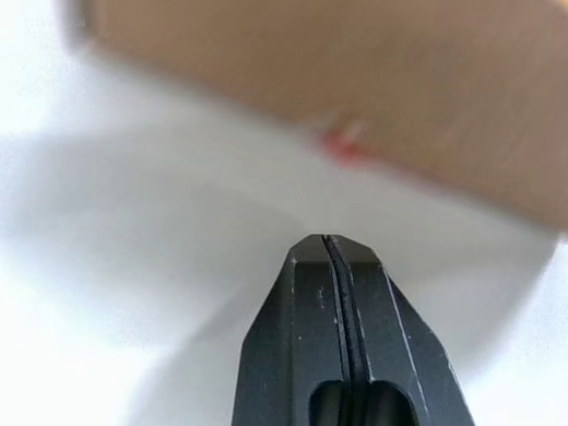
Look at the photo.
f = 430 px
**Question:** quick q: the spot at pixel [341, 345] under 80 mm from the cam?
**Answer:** Yes.

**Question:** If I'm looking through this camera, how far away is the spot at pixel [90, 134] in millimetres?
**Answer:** Approximately 91 mm.

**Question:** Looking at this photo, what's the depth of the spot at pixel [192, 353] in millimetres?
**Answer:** Maybe 88 mm.

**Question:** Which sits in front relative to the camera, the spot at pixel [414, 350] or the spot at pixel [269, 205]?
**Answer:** The spot at pixel [414, 350] is nearer the lens.

